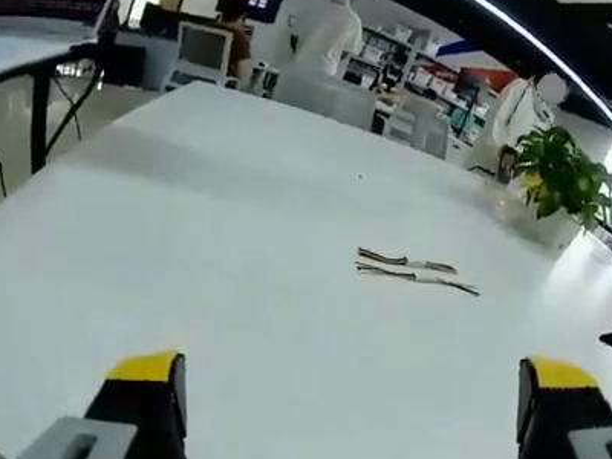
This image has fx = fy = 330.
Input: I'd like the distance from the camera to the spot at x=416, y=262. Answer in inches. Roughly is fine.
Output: 17 inches
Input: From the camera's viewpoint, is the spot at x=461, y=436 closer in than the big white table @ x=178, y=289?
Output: Yes
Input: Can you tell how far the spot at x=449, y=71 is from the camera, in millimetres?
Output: 4786 millimetres
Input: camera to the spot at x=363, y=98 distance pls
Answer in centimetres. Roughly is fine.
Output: 132 centimetres
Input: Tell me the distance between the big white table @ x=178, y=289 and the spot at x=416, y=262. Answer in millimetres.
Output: 308 millimetres
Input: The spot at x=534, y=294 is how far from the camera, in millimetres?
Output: 448 millimetres
